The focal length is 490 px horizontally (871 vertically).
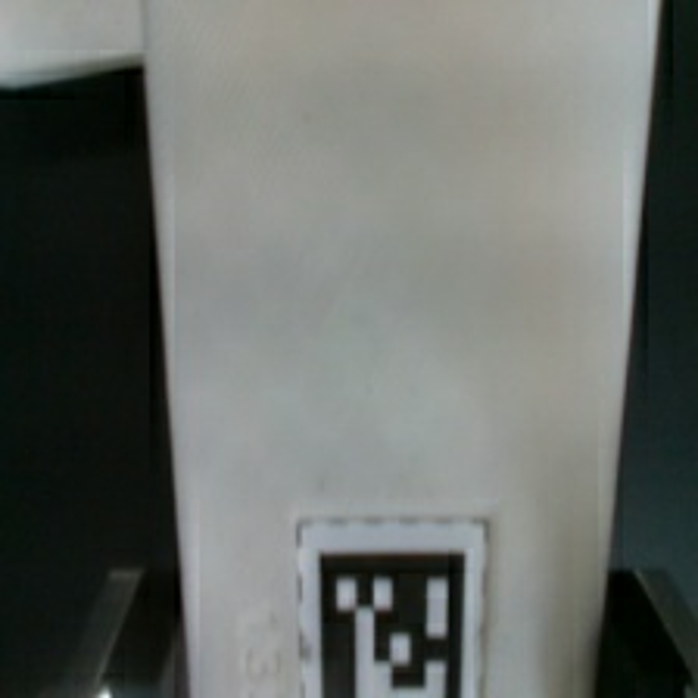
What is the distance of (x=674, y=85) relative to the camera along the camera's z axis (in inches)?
9.62

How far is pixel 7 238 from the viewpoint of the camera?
0.211 meters

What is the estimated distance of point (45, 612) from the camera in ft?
0.774

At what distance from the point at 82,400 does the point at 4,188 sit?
0.059 meters

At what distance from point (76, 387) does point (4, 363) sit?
0.030 m

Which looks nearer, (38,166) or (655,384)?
(38,166)

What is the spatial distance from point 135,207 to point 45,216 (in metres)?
0.037

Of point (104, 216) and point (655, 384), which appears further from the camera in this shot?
point (655, 384)

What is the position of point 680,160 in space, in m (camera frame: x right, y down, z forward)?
(0.166, -0.052, 0.250)

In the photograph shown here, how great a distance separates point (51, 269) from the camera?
0.708 ft

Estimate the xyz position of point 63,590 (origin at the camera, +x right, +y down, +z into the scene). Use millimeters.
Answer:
(-139, 66, 236)

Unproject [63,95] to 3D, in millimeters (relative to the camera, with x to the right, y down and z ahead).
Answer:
(-122, -59, 207)

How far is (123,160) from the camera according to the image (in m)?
0.214

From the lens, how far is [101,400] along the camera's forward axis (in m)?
0.227

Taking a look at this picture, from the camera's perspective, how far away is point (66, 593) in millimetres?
236

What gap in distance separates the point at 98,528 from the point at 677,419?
0.300 m

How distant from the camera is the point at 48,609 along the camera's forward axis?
0.236 meters

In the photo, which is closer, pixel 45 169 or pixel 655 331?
pixel 45 169

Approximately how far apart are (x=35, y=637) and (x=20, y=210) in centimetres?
11.5

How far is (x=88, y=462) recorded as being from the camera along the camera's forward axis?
230 millimetres

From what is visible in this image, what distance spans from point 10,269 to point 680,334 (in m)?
0.326
